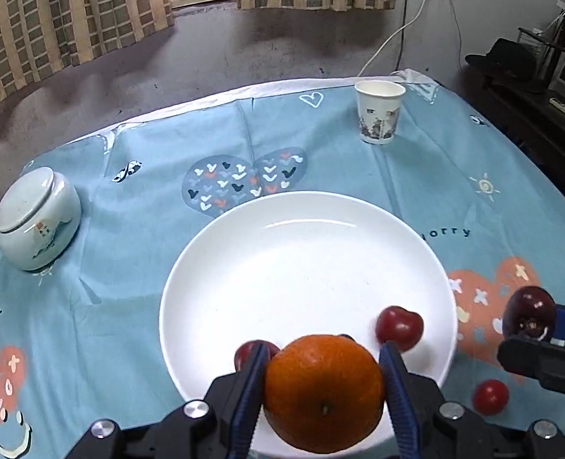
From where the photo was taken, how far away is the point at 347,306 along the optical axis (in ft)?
0.929

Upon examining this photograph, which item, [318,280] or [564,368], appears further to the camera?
[318,280]

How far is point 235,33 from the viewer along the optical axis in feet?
2.860

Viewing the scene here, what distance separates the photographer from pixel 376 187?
1.276 ft

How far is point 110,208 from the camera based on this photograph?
0.390 metres

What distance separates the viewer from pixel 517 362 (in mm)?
98

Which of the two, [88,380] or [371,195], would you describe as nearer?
[88,380]

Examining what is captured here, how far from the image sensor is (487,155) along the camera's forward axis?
416 mm

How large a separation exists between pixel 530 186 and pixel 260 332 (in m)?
0.418

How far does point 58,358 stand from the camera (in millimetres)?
259

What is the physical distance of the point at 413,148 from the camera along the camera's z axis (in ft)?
1.450

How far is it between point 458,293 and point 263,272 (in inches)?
7.79

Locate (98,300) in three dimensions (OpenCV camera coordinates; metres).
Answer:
(-0.199, 0.069, 0.300)

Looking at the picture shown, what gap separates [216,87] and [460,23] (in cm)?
95.2

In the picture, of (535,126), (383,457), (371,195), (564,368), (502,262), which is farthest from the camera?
(535,126)

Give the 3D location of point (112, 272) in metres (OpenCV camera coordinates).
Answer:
(-0.192, 0.042, 0.326)

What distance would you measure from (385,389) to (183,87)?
1.073m

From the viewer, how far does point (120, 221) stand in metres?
0.375

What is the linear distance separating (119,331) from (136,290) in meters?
0.047

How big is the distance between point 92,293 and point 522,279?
47.7 centimetres

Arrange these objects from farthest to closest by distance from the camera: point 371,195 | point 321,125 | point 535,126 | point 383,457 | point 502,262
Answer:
point 535,126, point 321,125, point 371,195, point 502,262, point 383,457

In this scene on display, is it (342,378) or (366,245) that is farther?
(366,245)

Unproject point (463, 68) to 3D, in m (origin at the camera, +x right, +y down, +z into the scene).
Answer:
(0.731, -0.713, 1.092)
